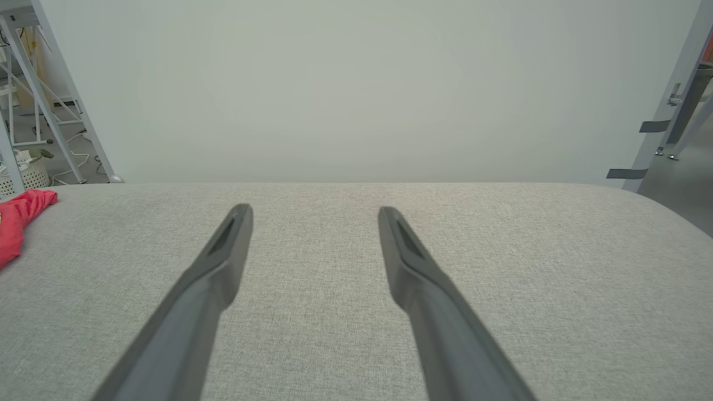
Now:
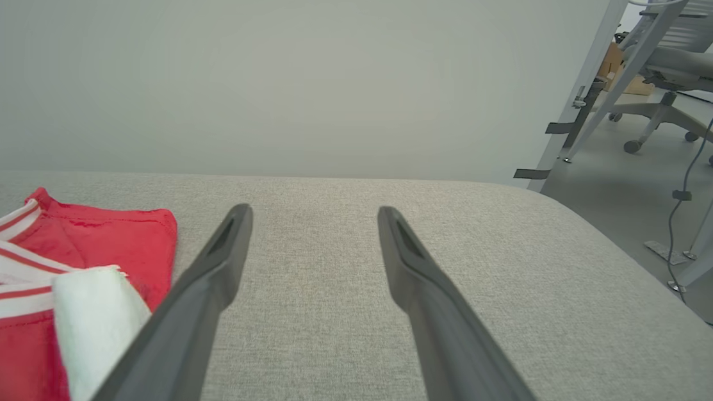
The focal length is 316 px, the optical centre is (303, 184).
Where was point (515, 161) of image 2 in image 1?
[607, 161]
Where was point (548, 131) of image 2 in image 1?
[642, 130]
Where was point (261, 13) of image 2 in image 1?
[353, 43]
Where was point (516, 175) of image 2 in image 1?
[609, 175]
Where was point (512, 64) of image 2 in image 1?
[599, 67]
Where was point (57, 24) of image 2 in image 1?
[188, 66]
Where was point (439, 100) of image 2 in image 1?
[524, 106]
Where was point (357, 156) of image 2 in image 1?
[442, 162]
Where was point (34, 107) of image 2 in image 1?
[167, 132]
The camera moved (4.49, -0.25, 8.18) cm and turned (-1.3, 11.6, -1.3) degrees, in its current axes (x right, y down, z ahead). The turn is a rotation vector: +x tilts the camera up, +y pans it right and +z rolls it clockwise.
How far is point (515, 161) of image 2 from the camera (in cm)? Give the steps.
In image 1: (607, 161)
Lens distortion: too large to triangulate
Depth ≈ 53.7 cm
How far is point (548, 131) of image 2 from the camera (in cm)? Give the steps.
In image 1: (642, 130)
Lens distortion: too large to triangulate
Depth ≈ 50.3 cm
